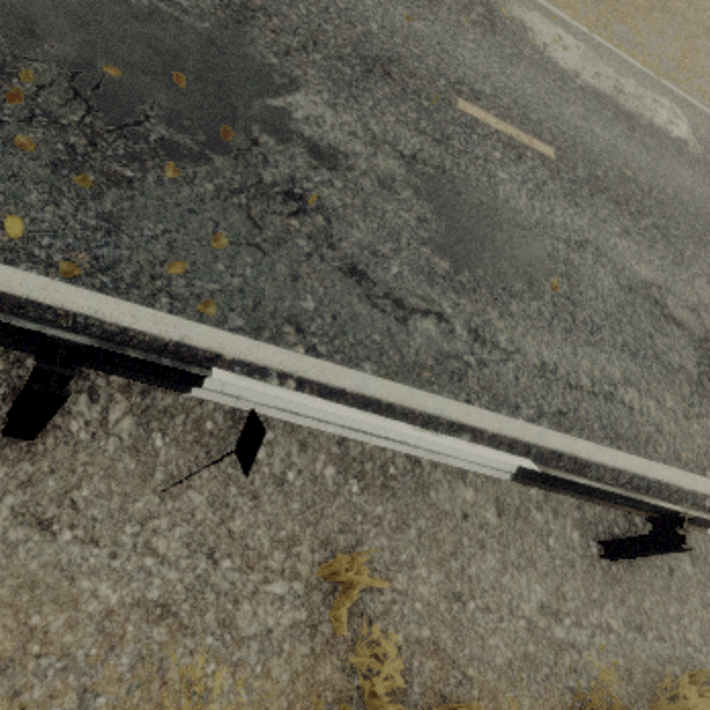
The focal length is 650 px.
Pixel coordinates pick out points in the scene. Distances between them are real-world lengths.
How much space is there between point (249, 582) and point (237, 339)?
1575 mm

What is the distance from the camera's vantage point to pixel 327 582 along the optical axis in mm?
4556

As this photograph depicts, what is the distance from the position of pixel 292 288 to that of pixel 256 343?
59 cm

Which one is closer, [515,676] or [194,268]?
[194,268]

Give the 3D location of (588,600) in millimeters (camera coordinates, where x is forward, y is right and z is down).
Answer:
(5921, 1889, 1984)

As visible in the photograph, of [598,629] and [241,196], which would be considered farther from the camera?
[598,629]

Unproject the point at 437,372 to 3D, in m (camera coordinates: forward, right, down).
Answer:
(5.61, 0.66, 0.11)

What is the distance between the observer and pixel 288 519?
4.54 m

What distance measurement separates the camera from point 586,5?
36.9 feet

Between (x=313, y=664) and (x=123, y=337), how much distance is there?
237 centimetres

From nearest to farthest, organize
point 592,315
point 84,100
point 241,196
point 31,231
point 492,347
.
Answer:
point 31,231 < point 84,100 < point 241,196 < point 492,347 < point 592,315

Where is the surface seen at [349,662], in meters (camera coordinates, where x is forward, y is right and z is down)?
(4.46, -0.06, 1.93)

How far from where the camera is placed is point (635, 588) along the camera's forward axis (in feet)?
20.7

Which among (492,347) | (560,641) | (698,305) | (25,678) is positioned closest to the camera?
(25,678)

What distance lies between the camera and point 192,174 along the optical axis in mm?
4775

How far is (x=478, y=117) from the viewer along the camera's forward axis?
7296 millimetres

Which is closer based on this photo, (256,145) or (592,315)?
(256,145)

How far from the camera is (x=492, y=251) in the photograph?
6551mm

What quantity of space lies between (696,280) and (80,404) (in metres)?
7.80

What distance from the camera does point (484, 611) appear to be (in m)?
5.24

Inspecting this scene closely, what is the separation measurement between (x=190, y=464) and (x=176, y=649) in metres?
1.05

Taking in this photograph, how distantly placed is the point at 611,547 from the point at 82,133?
5.56 metres

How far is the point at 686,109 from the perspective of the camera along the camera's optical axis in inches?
446
